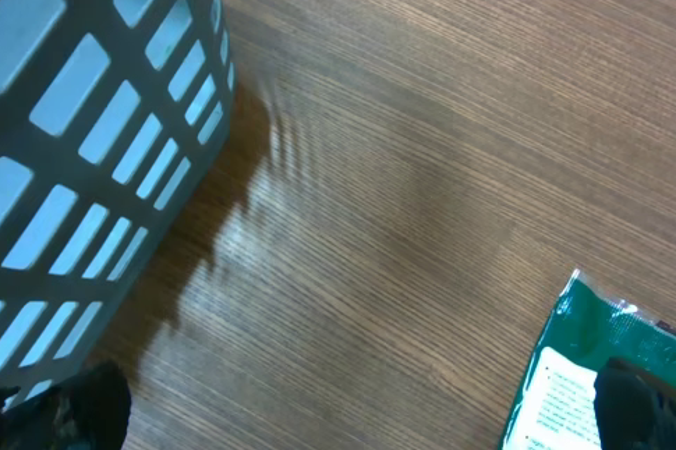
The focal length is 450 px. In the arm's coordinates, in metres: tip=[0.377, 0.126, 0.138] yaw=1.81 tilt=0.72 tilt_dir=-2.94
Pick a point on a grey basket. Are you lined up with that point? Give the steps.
Grey basket: pixel (62, 163)
Spot straight below the gripper: (354, 361)
Gap right in the image ≈ -0.098 m
Gap up in the image ≈ 0.065 m
Image right, in the arm's axes = (cos(yaw), sin(yaw)) = (cos(1.81), sin(1.81)) = (-0.237, 0.972)
Image up, in the arm's axes = (-sin(yaw), cos(yaw)) = (-0.972, -0.237)
Move = gap right * image right + gap up * image up = -0.098 * (-0.237, 0.972) + 0.065 * (-0.972, -0.237) = (-0.040, -0.111) m
New position = tip + move = (0.377, 0.126) + (-0.040, -0.111) = (0.337, 0.015) m
Length of the move = sqrt((-0.040)^2 + (-0.111)^2) = 0.118 m
Lined up (within 0.02 m)? 0.118 >= 0.02, so no
